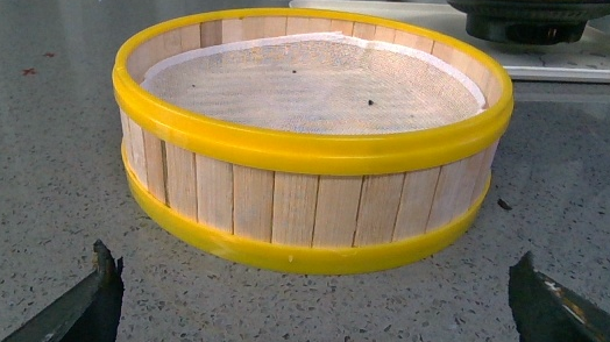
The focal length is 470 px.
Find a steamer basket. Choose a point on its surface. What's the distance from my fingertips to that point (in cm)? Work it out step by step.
Where the fingertips would meet: pixel (310, 280), depth ≈ 10.2 cm
Steamer basket: pixel (289, 201), depth ≈ 19.0 cm
Ahead = object depth − fingertip depth = 19.0 − 10.2 = 8.8 cm
Right of the fingertips ≈ -0.1 cm
Down from the fingertips ≈ -1.4 cm
Distance = √(ahead² + right² + down²) = √(8.8² + (-0.1)² + (-1.4)²) = 8.9 cm
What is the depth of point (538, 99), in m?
0.408
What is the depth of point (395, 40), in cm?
34.3
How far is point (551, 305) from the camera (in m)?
0.085
